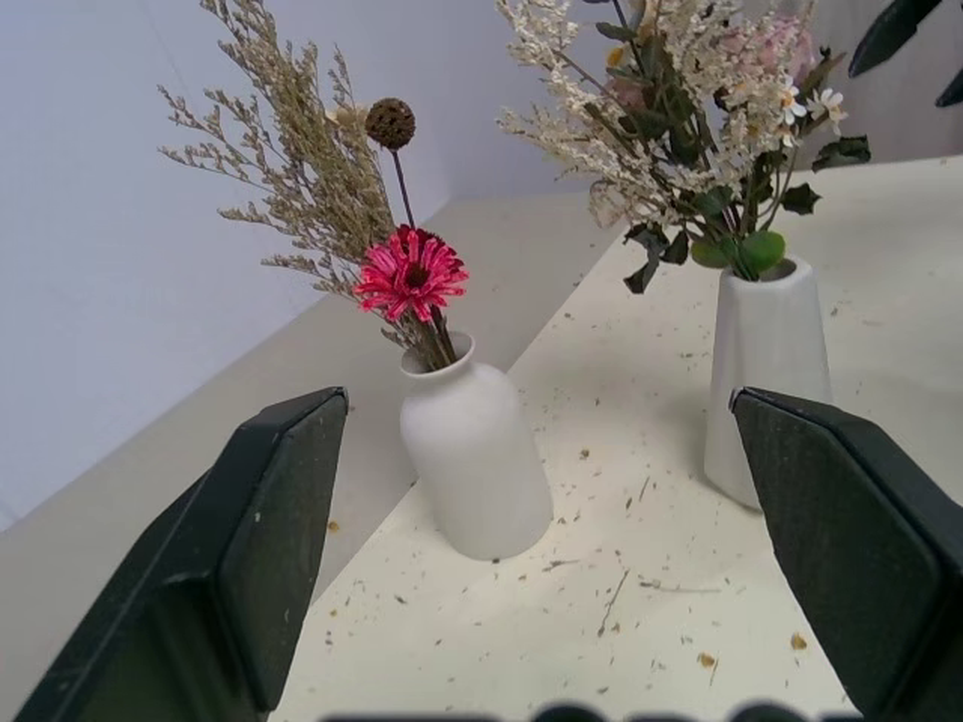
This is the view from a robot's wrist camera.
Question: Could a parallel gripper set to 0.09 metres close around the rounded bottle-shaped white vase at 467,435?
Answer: yep

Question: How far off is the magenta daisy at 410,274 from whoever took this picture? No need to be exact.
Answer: about 0.30 metres

